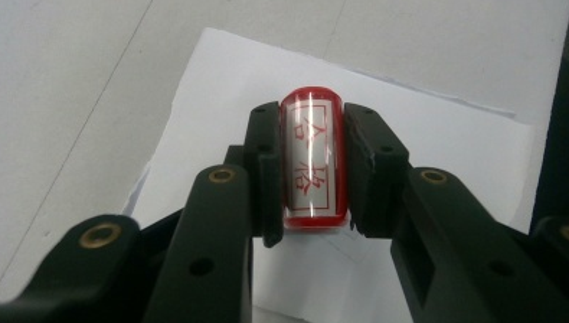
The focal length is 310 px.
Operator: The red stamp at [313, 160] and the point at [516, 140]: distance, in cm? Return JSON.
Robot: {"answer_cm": 10.2}
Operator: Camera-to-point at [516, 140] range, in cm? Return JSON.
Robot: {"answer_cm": 13.8}
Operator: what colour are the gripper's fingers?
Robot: black or very dark grey
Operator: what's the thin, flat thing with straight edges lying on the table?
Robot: it looks like a sheet of white paper.
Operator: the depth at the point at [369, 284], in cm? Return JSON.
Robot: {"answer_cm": 12.5}
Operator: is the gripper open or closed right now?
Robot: mostly closed, around an object
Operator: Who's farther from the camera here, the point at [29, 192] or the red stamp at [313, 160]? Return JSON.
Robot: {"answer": "point at [29, 192]"}
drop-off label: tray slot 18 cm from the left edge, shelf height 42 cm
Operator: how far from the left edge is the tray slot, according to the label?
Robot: the label says it's 18 cm from the left edge.
